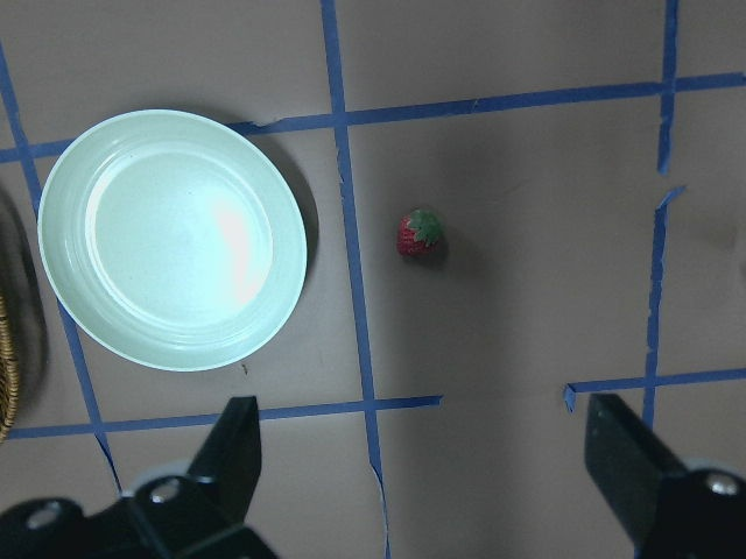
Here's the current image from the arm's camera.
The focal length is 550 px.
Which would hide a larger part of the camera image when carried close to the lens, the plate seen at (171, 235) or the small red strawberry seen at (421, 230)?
the plate
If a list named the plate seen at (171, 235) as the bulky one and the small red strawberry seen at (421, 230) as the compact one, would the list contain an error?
no
